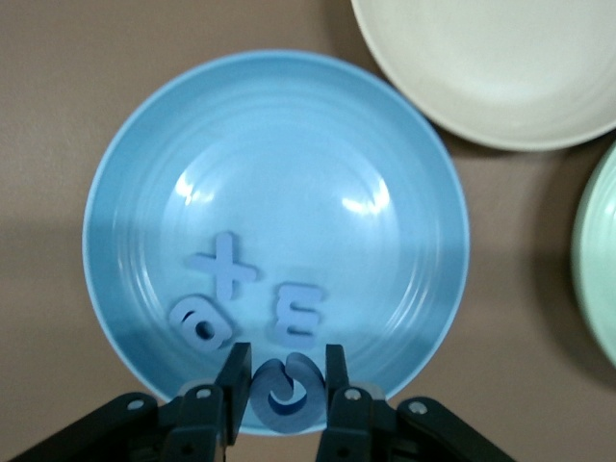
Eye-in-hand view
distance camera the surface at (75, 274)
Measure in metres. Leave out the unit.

0.211

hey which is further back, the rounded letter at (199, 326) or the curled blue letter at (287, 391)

rounded letter

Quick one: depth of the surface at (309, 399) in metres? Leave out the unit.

0.140

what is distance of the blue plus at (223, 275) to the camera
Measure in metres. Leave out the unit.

0.208

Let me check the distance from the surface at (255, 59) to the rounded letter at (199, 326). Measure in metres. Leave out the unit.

0.146

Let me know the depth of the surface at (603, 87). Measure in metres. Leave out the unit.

0.215

